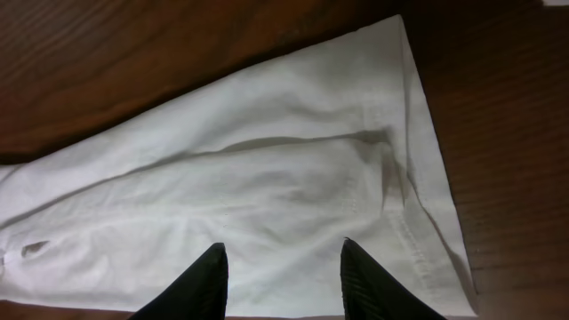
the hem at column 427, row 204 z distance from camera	15.9cm
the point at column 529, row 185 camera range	14.0cm
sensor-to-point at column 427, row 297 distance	17.0cm
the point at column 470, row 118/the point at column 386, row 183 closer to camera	the point at column 470, row 118
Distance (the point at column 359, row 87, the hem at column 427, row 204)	7.5cm
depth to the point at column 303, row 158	17.8cm
